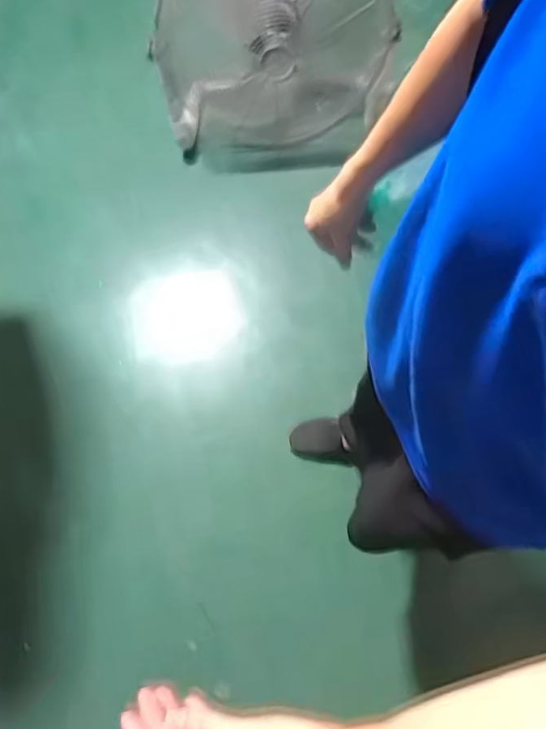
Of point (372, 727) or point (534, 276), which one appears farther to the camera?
point (372, 727)

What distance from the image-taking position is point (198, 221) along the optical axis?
1.47 m

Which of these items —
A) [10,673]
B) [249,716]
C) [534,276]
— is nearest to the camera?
[534,276]

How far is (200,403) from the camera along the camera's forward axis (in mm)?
1451

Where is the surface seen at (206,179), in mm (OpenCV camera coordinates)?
(-181, -501, 1469)

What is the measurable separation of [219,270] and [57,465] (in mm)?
648

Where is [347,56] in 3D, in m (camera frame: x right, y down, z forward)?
(0.170, -0.707, 1.251)

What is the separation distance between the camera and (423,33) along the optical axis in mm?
1601

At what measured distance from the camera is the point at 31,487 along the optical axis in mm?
1301

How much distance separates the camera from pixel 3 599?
1.18 metres

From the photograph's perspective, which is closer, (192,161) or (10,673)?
(10,673)

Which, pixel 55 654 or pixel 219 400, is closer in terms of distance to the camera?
pixel 55 654

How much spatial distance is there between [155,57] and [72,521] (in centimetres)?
111.8

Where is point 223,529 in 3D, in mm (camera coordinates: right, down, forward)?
(-130, 419, 1398)

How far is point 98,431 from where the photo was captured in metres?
1.38

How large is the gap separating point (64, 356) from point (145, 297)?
260 millimetres

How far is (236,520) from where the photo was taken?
141.2 cm

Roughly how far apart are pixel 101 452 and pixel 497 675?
3.880 feet

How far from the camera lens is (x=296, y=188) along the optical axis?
147.9 cm

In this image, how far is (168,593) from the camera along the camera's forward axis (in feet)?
4.27

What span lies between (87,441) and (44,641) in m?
0.45

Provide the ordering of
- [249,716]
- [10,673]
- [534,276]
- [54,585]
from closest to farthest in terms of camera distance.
1. [534,276]
2. [249,716]
3. [10,673]
4. [54,585]

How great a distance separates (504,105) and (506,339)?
106 millimetres
